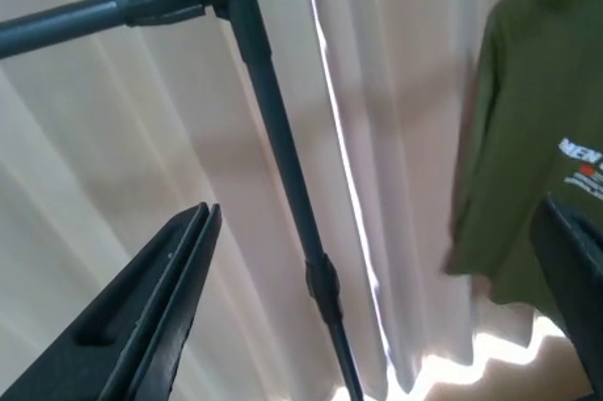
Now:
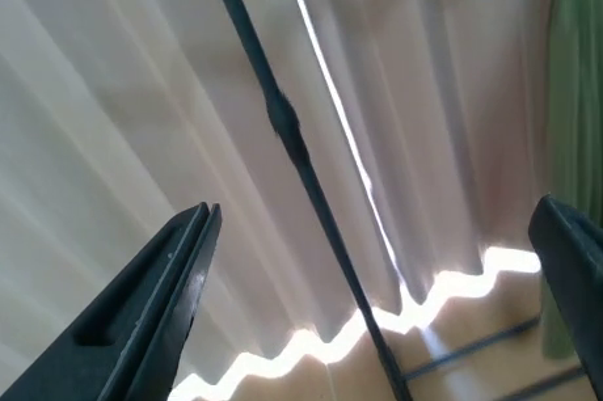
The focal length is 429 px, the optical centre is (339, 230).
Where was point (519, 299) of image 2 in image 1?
[508, 392]
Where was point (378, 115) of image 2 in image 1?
[397, 219]
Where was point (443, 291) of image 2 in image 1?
[430, 378]
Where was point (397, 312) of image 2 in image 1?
[382, 400]
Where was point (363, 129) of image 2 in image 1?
[380, 230]
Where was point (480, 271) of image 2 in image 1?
[470, 362]
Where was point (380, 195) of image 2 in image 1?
[385, 292]
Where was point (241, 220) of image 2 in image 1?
[233, 311]
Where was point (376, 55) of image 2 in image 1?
[407, 162]
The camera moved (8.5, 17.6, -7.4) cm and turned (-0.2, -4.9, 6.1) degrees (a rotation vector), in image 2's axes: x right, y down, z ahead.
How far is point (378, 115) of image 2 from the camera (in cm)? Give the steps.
In image 1: (397, 219)
Lens distortion: small
With the camera's turn undone = (397, 219) rotated by (0.2, 4.9, -6.1) degrees = (433, 209)
Parallax in y = 209 − 115 = 94 px
Pixels from centre = 209 − 230 = -21 px
Depth = (focal length × move down − pixels from centre × move ahead) / parallax = (429 × 17.6 − (-21) × (-7.4)) / 94 = (7550.4 − 155.4) / 94 = 7395 / 94 = 78.7 cm
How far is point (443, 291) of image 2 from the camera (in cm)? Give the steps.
In image 1: (430, 378)
Lens distortion: small
With the camera's turn undone = (430, 378) rotated by (0.2, 4.9, -6.1) degrees = (485, 367)
Parallax in y = 367 − 291 = 76 px
Pixels from centre = 367 − 230 = 137 px
Depth = (focal length × move down − pixels from centre × move ahead) / parallax = (429 × 17.6 − 137 × (-7.4)) / 76 = (7550.4 − (-1013.8)) / 76 = 8564.2 / 76 = 112.7 cm
